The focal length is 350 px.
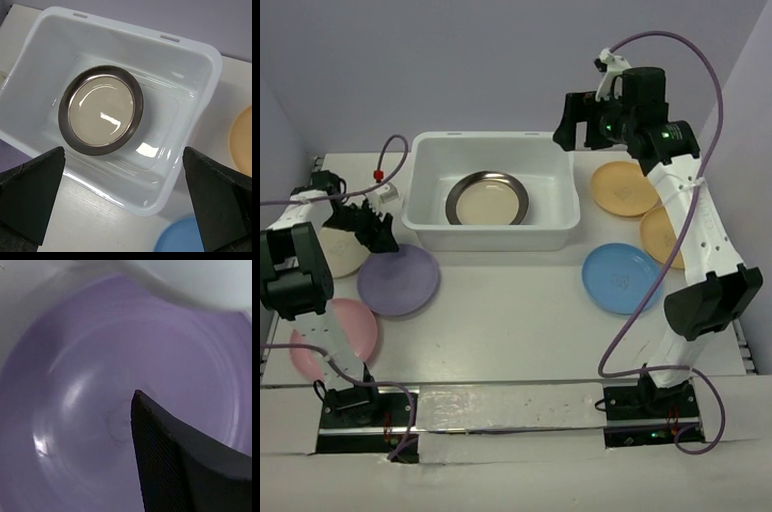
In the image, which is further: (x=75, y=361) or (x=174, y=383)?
(x=174, y=383)

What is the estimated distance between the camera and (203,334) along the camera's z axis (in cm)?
24.3

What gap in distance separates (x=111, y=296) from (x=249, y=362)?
111 mm

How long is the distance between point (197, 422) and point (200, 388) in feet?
0.079

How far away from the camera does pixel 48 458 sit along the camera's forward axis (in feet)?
0.732

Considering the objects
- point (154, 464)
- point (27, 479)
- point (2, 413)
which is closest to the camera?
point (154, 464)

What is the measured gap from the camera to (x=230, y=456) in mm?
87

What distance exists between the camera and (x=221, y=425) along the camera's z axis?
26.8cm

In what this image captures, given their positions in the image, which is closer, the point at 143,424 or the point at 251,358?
the point at 143,424

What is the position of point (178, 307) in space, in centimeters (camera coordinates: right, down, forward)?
(3.4, -5.1, 23.1)

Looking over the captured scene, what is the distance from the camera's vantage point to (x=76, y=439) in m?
0.227

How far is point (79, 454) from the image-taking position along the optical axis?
9.04 inches

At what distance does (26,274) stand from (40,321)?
0.030 meters

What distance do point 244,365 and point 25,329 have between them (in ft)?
0.503

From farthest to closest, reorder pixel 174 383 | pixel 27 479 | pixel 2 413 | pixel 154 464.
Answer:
pixel 174 383 → pixel 27 479 → pixel 2 413 → pixel 154 464

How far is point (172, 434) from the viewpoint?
101mm

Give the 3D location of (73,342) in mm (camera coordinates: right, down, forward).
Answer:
(-32, -27, 213)

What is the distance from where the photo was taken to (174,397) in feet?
0.816

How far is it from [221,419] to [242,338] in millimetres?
60

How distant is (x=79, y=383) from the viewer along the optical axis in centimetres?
22.1

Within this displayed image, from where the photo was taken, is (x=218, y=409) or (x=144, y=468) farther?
(x=218, y=409)

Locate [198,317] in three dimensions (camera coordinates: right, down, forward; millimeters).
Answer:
(47, -46, 237)

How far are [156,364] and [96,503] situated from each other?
0.335ft
